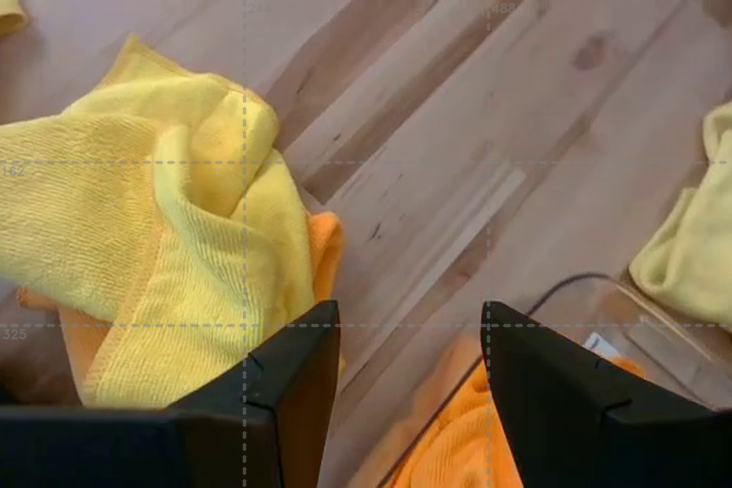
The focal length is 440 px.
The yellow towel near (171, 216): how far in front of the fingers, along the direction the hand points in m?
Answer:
0.097 m
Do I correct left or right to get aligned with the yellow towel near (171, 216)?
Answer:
left
